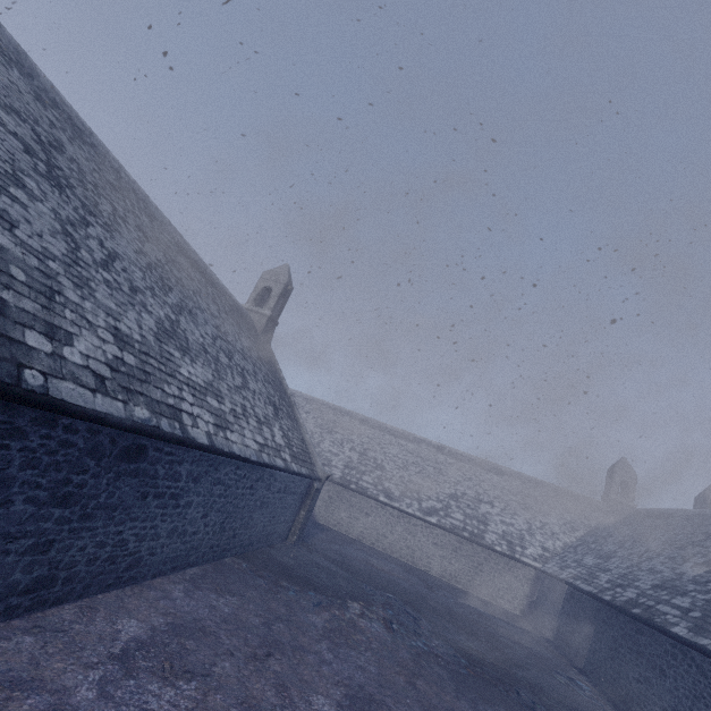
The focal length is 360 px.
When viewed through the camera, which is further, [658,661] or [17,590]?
[658,661]

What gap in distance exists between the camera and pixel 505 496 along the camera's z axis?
27.4 m

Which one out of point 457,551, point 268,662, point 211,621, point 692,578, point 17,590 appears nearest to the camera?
point 17,590

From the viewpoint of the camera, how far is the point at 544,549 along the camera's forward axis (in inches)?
922

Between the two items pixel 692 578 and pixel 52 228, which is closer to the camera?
pixel 52 228

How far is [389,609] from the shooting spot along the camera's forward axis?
12218 mm

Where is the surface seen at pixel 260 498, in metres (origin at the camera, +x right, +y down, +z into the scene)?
(-3.07, 4.61, 11.66)

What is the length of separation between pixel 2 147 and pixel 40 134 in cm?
199

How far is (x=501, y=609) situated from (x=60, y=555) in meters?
23.4

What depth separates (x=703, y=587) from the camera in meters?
12.6

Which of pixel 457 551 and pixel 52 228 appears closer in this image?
pixel 52 228

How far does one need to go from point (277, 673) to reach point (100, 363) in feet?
19.4

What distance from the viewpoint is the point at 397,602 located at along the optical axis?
1342 cm

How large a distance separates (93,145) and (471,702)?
654 inches

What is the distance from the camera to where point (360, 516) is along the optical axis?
24677 mm

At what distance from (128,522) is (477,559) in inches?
883

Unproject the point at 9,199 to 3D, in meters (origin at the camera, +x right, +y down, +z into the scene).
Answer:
(-5.05, -2.28, 5.28)

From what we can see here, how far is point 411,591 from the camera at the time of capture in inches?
633

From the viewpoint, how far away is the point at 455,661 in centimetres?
1005

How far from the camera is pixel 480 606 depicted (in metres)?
19.3

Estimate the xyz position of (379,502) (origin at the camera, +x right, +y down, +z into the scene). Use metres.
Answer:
(1.62, 10.14, 24.87)

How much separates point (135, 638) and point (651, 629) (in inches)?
608

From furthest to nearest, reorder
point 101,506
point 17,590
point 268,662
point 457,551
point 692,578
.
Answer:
point 457,551 > point 692,578 > point 268,662 > point 101,506 > point 17,590
